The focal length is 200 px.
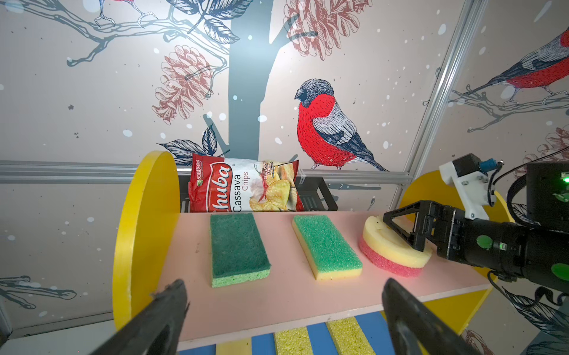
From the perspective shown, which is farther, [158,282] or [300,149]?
[300,149]

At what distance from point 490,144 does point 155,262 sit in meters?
0.80

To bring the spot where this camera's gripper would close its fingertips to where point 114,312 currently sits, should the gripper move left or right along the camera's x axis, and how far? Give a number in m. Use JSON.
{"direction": "left", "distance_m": 0.130}

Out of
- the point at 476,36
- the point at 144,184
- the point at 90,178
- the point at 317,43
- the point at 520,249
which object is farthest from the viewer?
the point at 476,36

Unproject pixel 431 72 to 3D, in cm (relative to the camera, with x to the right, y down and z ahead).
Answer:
(47.9, -30.5, 64.3)

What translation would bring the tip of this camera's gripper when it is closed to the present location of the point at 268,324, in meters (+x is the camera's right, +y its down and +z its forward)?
(-0.015, 0.098, 0.115)

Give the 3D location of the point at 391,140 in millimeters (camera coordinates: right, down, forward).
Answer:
(380, -107, 700)

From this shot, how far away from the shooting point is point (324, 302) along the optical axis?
0.24 meters

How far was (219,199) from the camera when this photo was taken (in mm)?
448

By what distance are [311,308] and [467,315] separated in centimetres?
33.2

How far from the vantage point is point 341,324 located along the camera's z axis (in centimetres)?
48.3

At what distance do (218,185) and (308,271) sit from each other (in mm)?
273

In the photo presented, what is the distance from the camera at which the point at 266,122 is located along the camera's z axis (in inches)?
21.82

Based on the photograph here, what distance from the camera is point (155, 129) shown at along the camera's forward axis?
0.47m

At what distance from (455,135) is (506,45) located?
0.23m

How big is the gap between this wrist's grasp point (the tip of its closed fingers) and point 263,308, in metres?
0.16

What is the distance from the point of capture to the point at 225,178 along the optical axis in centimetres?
45.9

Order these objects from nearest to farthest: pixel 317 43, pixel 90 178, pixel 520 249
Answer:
1. pixel 520 249
2. pixel 90 178
3. pixel 317 43

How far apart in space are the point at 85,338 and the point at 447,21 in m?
1.29

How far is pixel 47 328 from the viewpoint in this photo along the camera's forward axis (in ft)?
1.74

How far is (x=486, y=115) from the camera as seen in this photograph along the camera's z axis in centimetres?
55.5

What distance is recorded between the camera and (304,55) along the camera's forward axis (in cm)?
52.1

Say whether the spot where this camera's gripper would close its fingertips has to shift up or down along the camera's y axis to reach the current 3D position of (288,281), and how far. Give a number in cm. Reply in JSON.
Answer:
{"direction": "down", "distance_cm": 8.2}

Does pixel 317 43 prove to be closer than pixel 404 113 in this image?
Yes

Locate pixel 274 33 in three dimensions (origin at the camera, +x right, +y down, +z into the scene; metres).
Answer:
(-0.022, -0.316, 0.483)

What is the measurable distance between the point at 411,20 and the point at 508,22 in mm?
229

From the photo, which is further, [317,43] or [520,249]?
[317,43]
